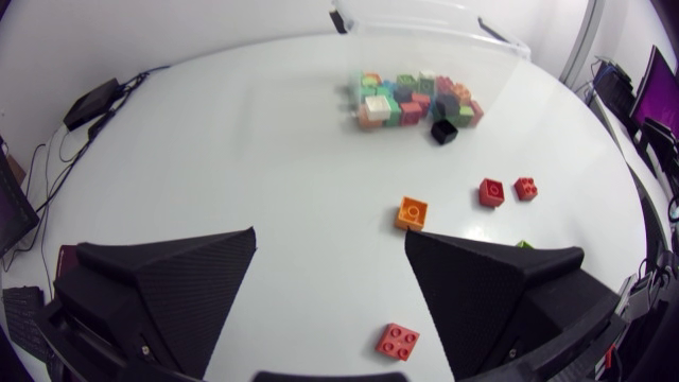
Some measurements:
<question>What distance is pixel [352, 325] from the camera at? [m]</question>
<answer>0.206 meters</answer>
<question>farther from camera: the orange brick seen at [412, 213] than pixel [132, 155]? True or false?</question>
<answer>false</answer>
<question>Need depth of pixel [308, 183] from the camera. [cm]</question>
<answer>31.0 centimeters</answer>
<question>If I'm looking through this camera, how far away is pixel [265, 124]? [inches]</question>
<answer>14.9 inches</answer>
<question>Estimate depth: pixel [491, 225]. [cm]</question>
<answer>26.4 centimeters</answer>
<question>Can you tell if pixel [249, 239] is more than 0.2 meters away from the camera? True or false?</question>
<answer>false</answer>
